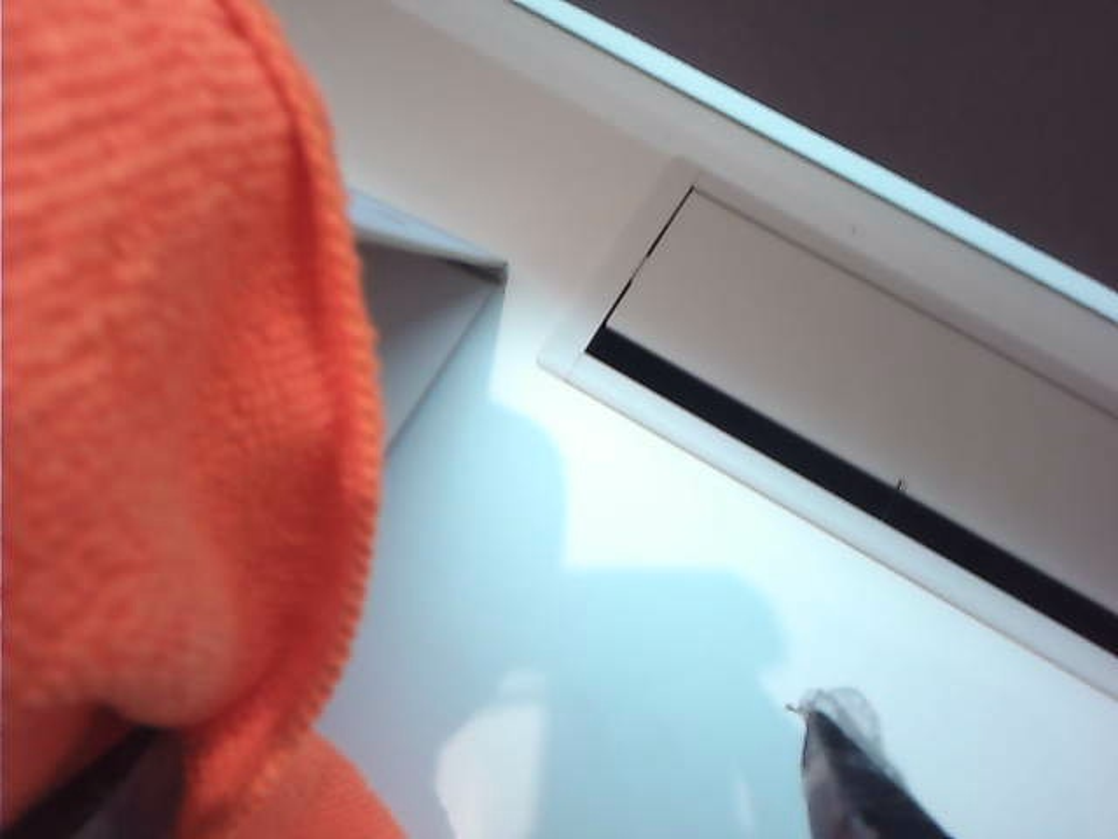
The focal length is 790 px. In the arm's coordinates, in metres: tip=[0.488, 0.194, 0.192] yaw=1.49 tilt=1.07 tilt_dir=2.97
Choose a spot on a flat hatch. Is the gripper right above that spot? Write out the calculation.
Flat hatch: at (874, 383)
Going straight down, the gripper lands at: (454, 805)
Offset right in the image: about 0.145 m
Offset up in the image: about 0.148 m
Image right, in the arm's axes = (cos(yaw), sin(yaw)) = (cos(1.49), sin(1.49)) = (0.081, 0.997)
Image up, in the arm's axes = (-sin(yaw), cos(yaw)) = (-0.997, 0.081)
Move = offset right * image right + offset up * image up = 0.145 * (0.081, 0.997) + 0.148 * (-0.997, 0.081) = (-0.136, 0.157) m
Target = tip + move = (0.488, 0.194) + (-0.136, 0.157) = (0.352, 0.351) m
Distance to move = sqrt((-0.136)^2 + 0.157^2) = 0.208 m
Lined up (within 0.02 m)? 0.208 >= 0.02, so no
